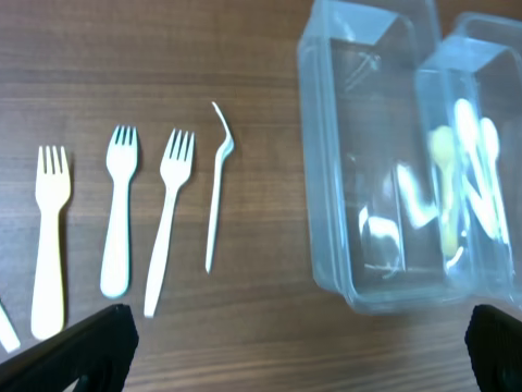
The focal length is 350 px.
Q: how far are the fingertips from the white fork at (176, 163)?
(1) 278 millimetres
(2) 159 millimetres
Answer:
1
Fingertips to the thin white utensil at (121, 161), what's the distance?
(1) 292 millimetres
(2) 140 millimetres
Answer:
1
